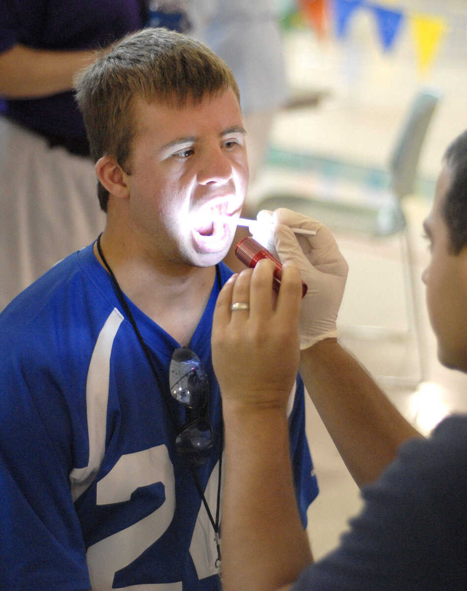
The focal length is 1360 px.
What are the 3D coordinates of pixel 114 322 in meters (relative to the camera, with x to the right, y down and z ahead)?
(-0.20, 0.05, 2.32)

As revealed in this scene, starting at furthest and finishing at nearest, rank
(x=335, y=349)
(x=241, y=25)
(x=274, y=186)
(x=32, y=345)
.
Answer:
1. (x=274, y=186)
2. (x=241, y=25)
3. (x=335, y=349)
4. (x=32, y=345)

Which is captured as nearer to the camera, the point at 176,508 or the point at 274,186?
the point at 176,508

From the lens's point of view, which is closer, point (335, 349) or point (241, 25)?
point (335, 349)

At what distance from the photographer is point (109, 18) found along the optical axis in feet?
10.8

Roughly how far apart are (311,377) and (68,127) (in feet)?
4.32

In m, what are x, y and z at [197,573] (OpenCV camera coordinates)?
(-0.06, 0.50, 2.44)

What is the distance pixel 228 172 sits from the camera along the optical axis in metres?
2.33

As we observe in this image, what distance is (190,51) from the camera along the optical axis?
7.72 ft

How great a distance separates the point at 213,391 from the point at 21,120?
53.2 inches

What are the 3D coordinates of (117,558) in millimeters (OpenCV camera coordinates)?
(-196, 443, 2287)

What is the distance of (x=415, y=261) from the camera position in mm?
7816

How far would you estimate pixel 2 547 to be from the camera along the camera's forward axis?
205cm

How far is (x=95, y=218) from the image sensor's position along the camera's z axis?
3.84 meters

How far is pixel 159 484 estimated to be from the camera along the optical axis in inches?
90.2

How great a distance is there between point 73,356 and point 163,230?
333 mm

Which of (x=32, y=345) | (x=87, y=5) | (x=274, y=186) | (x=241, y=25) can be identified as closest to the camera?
(x=32, y=345)

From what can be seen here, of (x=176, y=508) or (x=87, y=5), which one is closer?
(x=176, y=508)

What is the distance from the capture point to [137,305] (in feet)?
7.92

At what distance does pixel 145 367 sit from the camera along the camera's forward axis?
2.34 m

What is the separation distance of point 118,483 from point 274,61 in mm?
3806

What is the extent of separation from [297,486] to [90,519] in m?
0.58

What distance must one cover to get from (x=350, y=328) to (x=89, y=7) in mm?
3388
